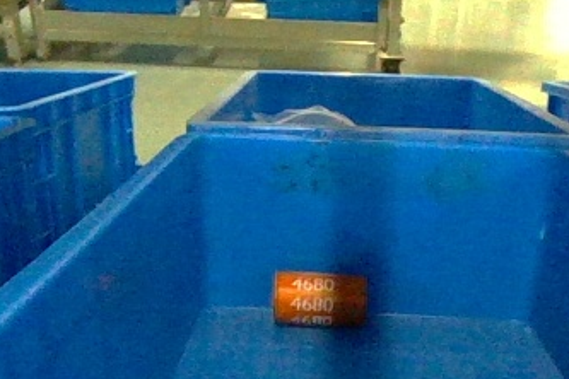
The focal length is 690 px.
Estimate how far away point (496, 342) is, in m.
0.58
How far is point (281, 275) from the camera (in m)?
0.58
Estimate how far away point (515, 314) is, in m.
0.61
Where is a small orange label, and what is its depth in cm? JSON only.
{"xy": [308, 297], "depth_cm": 57.4}
